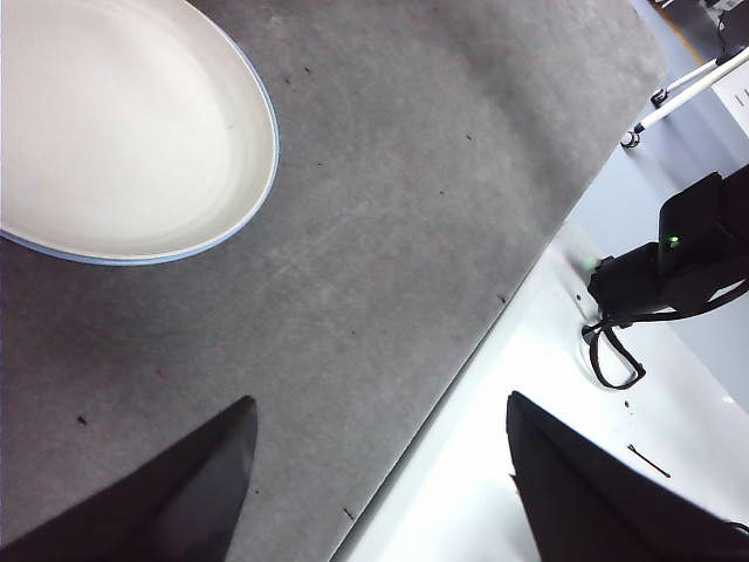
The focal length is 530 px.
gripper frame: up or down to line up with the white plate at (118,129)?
Up

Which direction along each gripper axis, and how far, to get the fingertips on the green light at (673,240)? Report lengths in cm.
24.0 centimetres to the right, 5.2 centimetres down, 32.3 centimetres forward

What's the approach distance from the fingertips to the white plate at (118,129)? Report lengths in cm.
22.7 centimetres

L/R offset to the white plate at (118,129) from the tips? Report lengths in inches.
6.3 inches to the left

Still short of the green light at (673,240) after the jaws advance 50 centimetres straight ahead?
No

